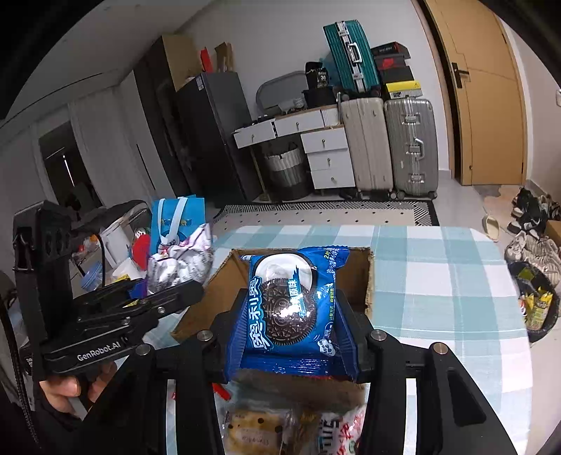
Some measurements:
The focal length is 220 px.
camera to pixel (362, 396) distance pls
0.4 ft
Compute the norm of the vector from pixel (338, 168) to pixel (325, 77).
2.7 ft
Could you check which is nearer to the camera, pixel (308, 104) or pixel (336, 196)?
Pixel (308, 104)
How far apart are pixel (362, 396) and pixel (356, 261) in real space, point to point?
0.5 ft
